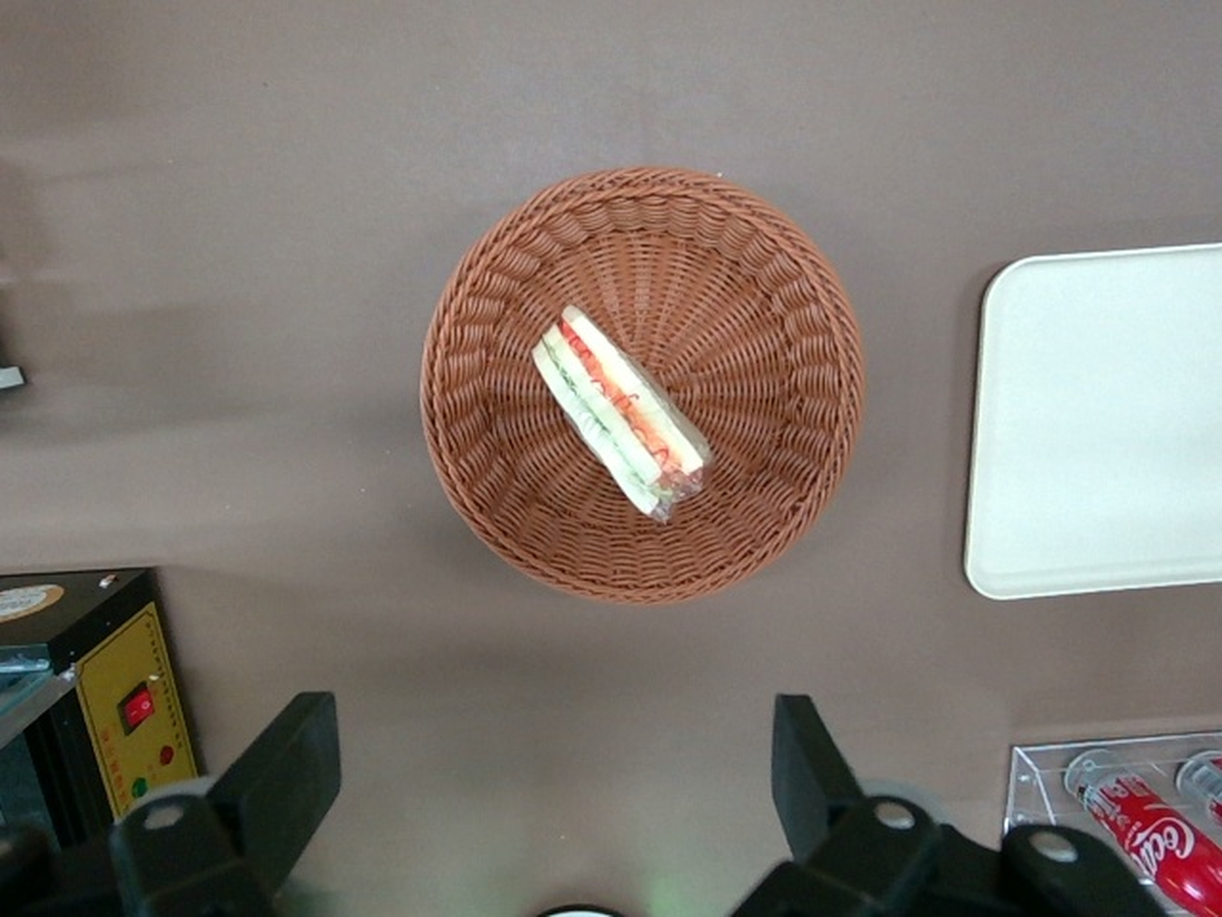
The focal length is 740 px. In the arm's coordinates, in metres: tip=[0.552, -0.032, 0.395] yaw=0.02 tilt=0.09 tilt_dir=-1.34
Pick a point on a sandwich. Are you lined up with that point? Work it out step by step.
Sandwich: pixel (621, 411)
Going straight down, the gripper lands at: (583, 426)
Gap right in the picture ~ 0.023 m
Gap up in the picture ~ 0.010 m
Picture right, in the arm's axes = (cos(yaw), sin(yaw)) = (cos(0.02), sin(0.02)) = (1.000, 0.020)
Picture up, in the arm's axes = (-sin(yaw), cos(yaw)) = (-0.020, 1.000)
Move = gap right * picture right + gap up * picture up = 0.023 * (1.000, 0.020) + 0.010 * (-0.020, 1.000) = (0.023, 0.010) m
Goal = tip + move = (0.552, -0.032) + (0.023, 0.010) = (0.575, -0.022) m
Distance to move = sqrt(0.023**2 + 0.010**2) = 0.025 m
Lined up (within 0.02 m)? 0.025 >= 0.02, so no
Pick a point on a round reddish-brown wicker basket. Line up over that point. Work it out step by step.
Round reddish-brown wicker basket: pixel (764, 287)
Going straight down, the gripper lands at: (583, 426)
Gap right in the picture ~ 0.126 m
Gap up in the picture ~ 0.082 m
Picture right, in the arm's axes = (cos(yaw), sin(yaw)) = (cos(0.02), sin(0.02)) = (1.000, 0.020)
Picture up, in the arm's axes = (-sin(yaw), cos(yaw)) = (-0.020, 1.000)
Move = gap right * picture right + gap up * picture up = 0.126 * (1.000, 0.020) + 0.082 * (-0.020, 1.000) = (0.124, 0.085) m
Goal = tip + move = (0.552, -0.032) + (0.124, 0.085) = (0.676, 0.053) m
Distance to move = sqrt(0.124**2 + 0.085**2) = 0.150 m
Lined up before moving (within 0.02 m)? 0.150 >= 0.02, so no
